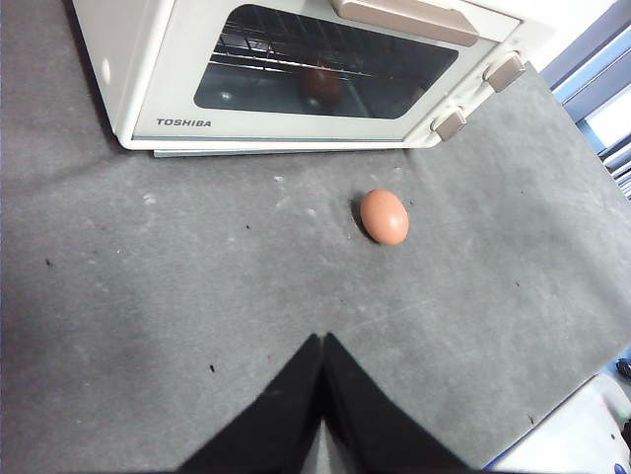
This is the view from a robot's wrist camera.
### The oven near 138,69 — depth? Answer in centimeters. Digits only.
27.1

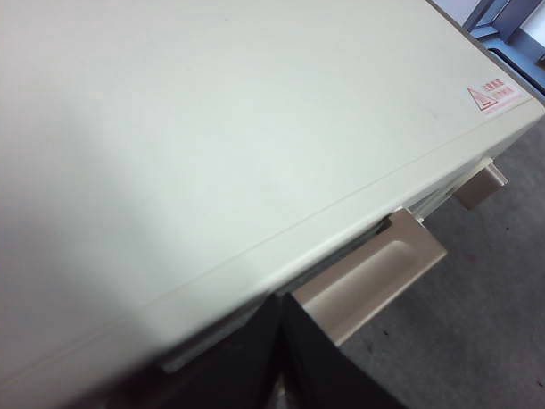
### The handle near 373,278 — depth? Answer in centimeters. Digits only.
14.9

